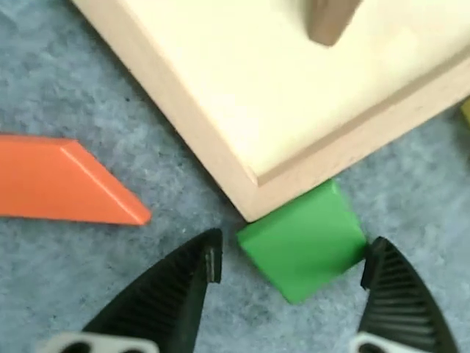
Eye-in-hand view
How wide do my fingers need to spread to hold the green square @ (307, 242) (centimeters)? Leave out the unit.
3.4
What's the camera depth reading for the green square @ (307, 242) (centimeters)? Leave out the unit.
10.6
